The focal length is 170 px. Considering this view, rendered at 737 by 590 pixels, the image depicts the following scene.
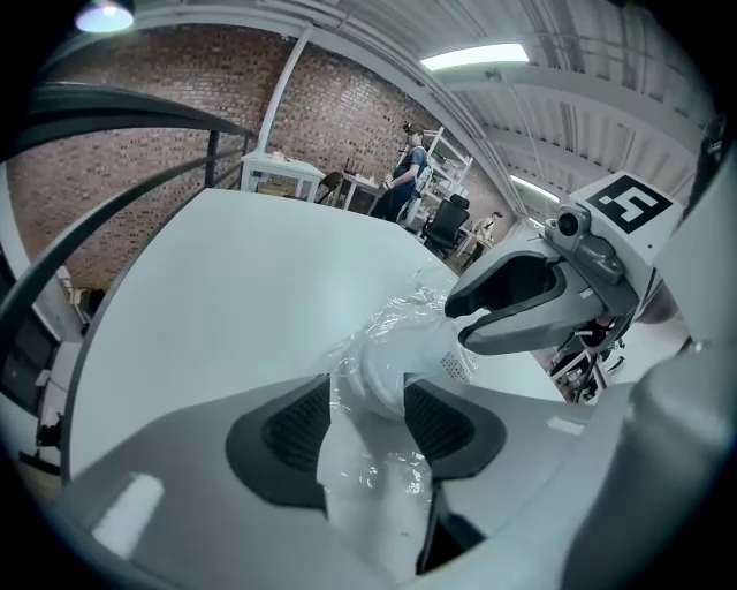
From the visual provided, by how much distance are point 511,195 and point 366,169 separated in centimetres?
474.7

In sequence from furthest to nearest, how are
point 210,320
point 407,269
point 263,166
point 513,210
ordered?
point 513,210, point 263,166, point 407,269, point 210,320

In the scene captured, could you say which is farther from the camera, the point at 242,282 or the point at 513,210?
the point at 513,210

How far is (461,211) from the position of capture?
7.906ft

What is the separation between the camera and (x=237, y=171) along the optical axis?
5.419 feet

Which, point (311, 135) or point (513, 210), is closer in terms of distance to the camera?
point (311, 135)

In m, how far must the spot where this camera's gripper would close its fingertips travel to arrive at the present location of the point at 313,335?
0.07

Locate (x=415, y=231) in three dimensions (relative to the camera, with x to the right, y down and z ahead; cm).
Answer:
(98.2, -125.1, 345.6)

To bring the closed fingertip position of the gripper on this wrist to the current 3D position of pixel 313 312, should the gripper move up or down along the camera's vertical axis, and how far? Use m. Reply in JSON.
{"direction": "up", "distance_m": 0.031}

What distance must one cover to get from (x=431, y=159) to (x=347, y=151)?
1.24 meters

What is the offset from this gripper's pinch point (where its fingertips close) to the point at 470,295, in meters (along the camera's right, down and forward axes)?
(0.073, -0.050, 0.017)

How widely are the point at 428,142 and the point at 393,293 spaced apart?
10.735ft

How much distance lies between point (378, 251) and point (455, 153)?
10.078 ft

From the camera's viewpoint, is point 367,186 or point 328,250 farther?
point 367,186

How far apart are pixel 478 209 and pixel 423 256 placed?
5144mm

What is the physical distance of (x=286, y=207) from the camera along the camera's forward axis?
359mm

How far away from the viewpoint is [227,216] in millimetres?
244

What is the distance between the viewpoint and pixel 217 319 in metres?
0.12

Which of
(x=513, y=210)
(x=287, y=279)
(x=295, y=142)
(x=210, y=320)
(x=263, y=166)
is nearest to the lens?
(x=210, y=320)

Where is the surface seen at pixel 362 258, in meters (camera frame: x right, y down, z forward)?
(-0.010, -0.058, 0.309)

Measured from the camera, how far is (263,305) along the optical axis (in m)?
0.15

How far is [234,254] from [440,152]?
3532 mm

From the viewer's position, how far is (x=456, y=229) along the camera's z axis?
256.1 centimetres

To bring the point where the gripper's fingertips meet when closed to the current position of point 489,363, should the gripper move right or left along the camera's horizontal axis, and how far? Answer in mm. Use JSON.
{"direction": "right", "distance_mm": 185}

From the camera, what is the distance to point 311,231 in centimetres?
31.6

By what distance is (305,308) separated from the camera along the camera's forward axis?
175 millimetres

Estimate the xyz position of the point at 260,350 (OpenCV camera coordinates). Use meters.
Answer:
(-0.085, 0.047, 0.121)
